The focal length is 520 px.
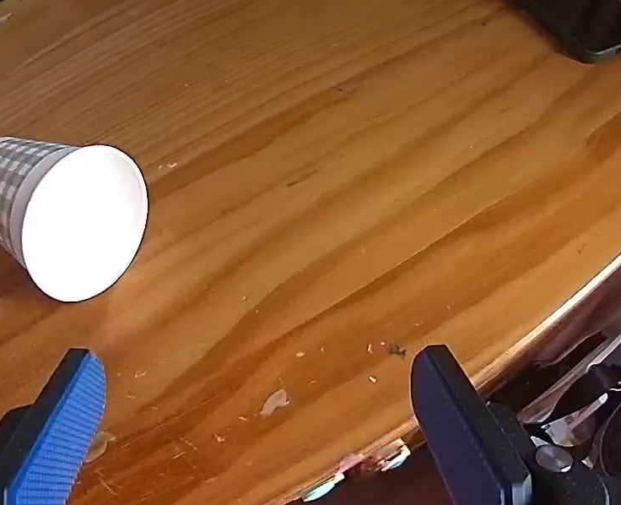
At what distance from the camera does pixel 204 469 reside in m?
0.197

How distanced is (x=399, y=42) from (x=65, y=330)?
25.3cm

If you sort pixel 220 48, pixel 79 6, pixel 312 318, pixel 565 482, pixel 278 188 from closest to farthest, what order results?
pixel 565 482, pixel 312 318, pixel 278 188, pixel 220 48, pixel 79 6

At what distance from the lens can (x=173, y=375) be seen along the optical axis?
217mm

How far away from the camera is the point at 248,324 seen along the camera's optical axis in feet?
0.740

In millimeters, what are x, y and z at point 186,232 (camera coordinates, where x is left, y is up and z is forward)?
(61, 9, 251)

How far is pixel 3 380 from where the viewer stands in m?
0.221

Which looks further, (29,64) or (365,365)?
(29,64)

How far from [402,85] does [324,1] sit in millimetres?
100

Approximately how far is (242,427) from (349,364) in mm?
51

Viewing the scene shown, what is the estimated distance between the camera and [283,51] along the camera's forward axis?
30.8cm

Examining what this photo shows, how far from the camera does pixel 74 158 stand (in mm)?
193

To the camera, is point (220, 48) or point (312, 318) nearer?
point (312, 318)

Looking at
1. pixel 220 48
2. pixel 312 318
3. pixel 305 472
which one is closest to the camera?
pixel 305 472

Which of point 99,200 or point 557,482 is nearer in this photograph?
point 557,482

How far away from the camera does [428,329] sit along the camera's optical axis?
0.216 m

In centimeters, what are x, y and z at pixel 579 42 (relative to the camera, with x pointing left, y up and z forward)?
(-17.3, 12.7, 27.7)

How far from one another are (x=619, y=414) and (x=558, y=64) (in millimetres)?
375

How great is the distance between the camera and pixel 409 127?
269mm

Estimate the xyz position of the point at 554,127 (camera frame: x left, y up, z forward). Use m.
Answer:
(-0.136, 0.066, 0.259)

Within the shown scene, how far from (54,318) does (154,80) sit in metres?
0.164

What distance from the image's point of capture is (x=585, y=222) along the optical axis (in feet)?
0.757

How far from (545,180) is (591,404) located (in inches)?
14.54
